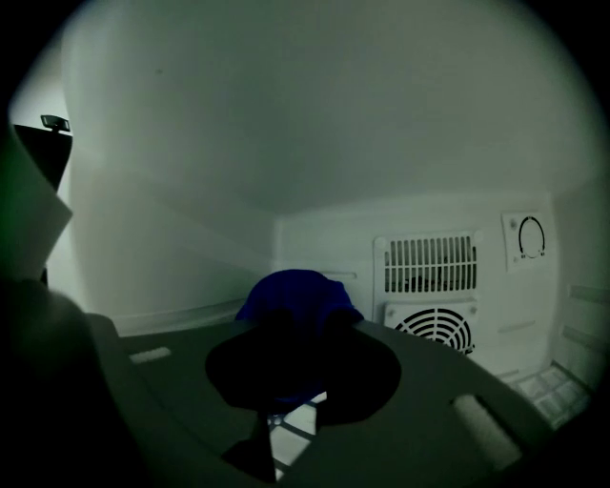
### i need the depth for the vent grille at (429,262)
10.3 cm

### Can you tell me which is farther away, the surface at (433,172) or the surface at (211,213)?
the surface at (211,213)

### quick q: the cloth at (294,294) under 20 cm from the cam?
yes

